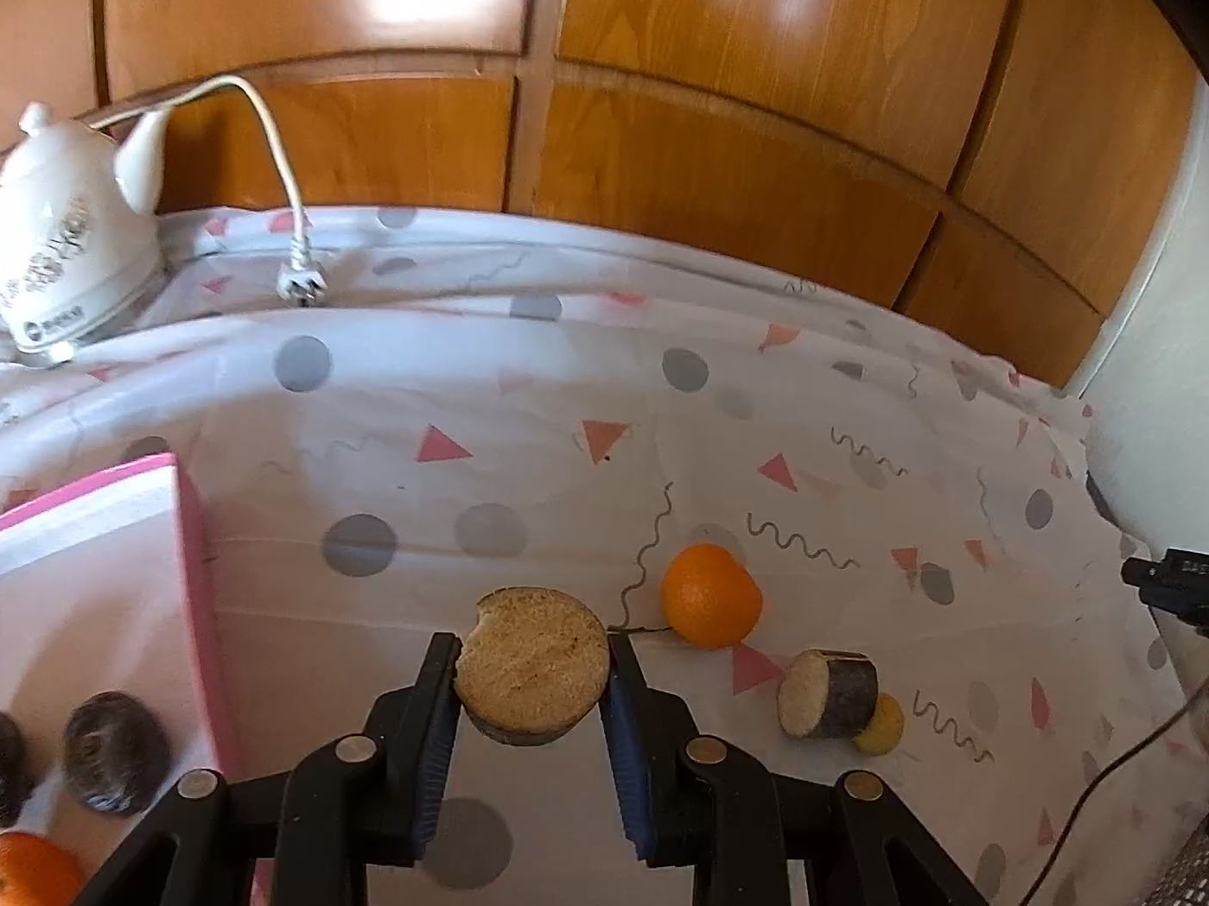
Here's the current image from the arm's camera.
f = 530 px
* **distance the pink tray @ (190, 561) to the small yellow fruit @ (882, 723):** 26.8 centimeters
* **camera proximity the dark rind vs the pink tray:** the dark rind
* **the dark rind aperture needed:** 3.0 centimeters
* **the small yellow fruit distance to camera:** 16.2 centimeters
